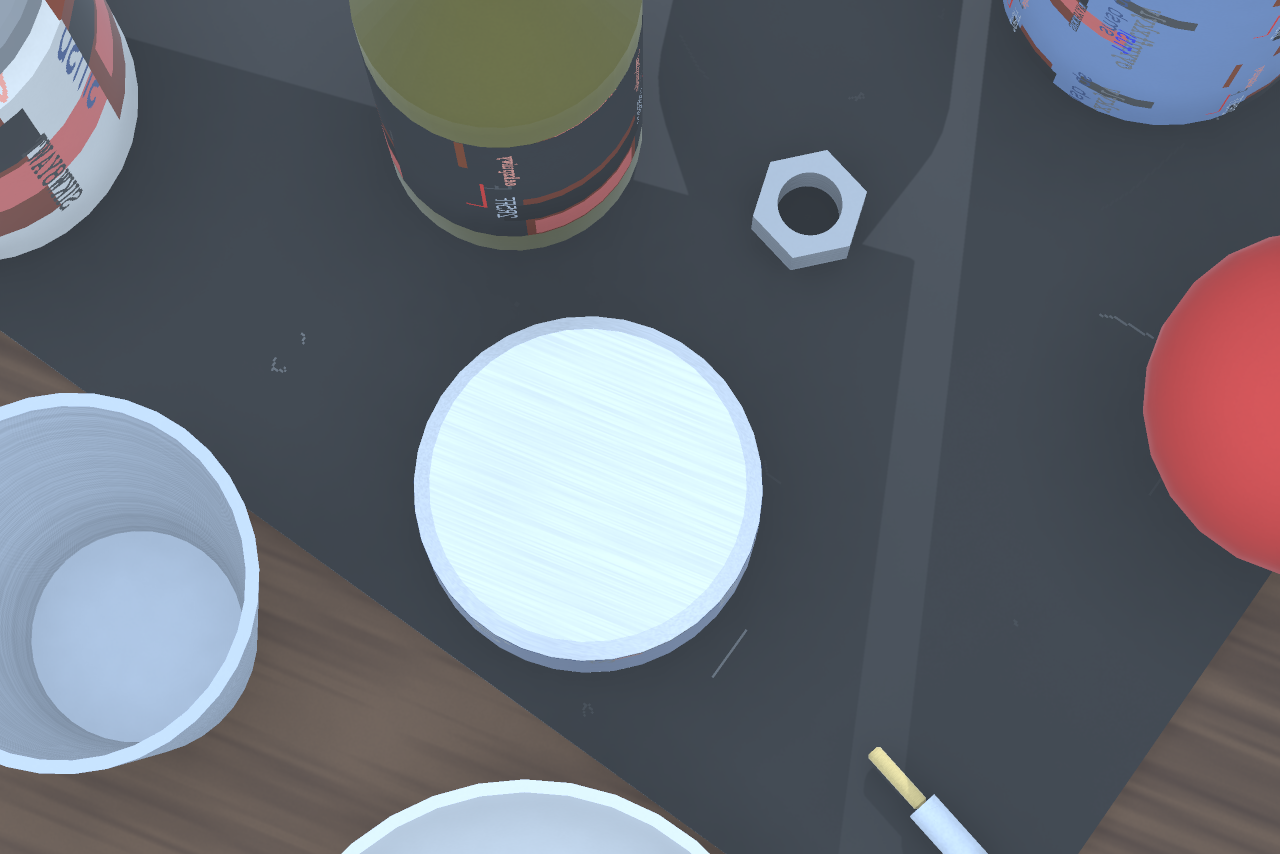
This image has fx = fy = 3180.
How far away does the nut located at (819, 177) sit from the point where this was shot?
Around 81.1cm.
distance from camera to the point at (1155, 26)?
74.5cm, roughly.
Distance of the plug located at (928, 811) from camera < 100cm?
Yes.
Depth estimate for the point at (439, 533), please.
The camera is 76.9cm from the point at (439, 533).
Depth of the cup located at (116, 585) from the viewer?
Somewhere near 80.0cm.
